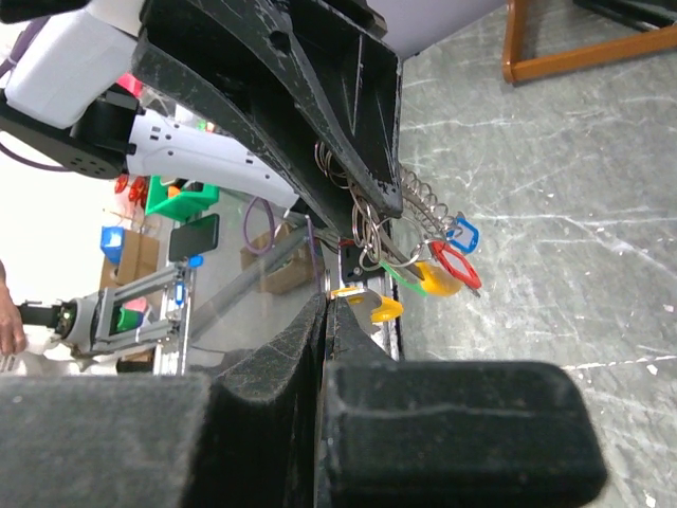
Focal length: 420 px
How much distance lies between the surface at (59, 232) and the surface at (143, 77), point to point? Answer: 2.720 m
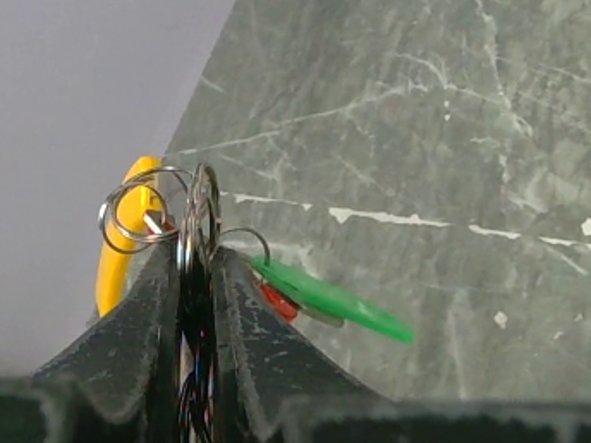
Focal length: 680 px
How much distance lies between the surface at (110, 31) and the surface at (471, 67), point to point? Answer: 0.380 m
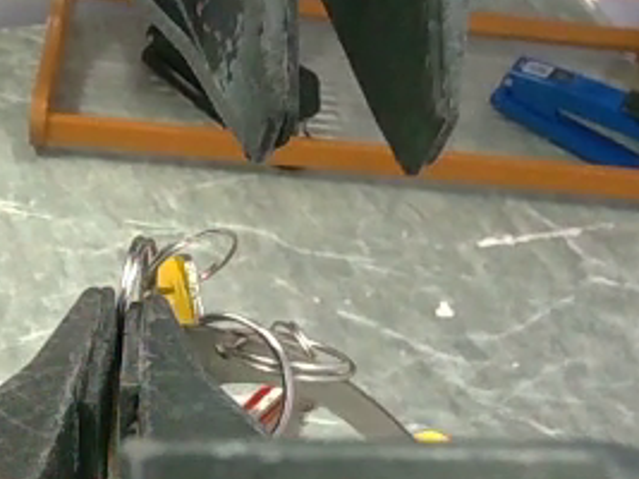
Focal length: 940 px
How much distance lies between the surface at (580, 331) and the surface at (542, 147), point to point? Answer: 0.163 m
